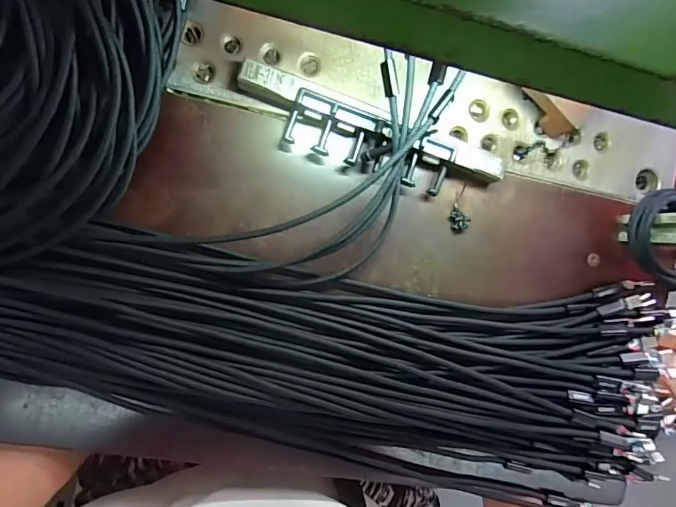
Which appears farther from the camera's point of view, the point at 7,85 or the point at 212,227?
the point at 212,227

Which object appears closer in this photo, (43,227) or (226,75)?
(43,227)

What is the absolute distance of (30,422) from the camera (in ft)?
1.025

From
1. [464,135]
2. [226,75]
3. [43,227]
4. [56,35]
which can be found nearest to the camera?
[56,35]

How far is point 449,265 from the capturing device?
0.312m

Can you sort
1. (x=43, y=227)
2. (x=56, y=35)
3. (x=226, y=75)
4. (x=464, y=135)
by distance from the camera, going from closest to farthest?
(x=56, y=35)
(x=43, y=227)
(x=226, y=75)
(x=464, y=135)

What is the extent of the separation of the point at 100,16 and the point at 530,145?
0.897 ft

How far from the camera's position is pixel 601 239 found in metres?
0.339

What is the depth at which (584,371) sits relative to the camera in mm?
310

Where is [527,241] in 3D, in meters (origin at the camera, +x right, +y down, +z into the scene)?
(0.135, -0.008, 0.320)

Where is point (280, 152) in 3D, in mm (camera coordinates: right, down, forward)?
(-37, -65, 287)

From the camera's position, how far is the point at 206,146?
281mm

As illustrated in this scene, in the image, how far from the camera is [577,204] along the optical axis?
1.081 feet

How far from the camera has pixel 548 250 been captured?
1.060 ft

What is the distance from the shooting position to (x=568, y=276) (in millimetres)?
324

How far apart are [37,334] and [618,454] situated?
0.391 meters

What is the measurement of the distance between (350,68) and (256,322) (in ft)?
0.579

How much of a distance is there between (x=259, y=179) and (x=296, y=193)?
0.082 feet

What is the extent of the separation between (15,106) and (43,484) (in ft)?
0.790

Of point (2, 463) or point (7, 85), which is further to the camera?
point (2, 463)

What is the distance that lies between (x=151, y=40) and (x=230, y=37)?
0.057 metres

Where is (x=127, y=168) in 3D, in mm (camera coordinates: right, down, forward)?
(-120, -48, 254)

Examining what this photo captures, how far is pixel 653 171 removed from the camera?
33.7 centimetres
